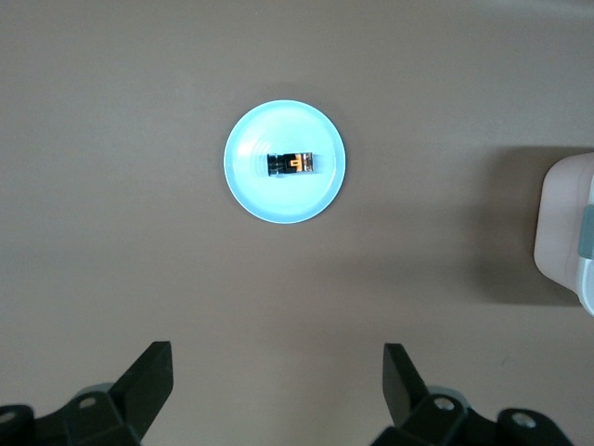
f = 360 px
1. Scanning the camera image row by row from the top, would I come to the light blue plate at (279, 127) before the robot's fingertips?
Yes
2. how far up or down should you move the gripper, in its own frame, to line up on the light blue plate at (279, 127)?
18.0 cm up
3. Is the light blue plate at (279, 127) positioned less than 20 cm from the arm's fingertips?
No
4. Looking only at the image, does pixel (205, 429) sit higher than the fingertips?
No
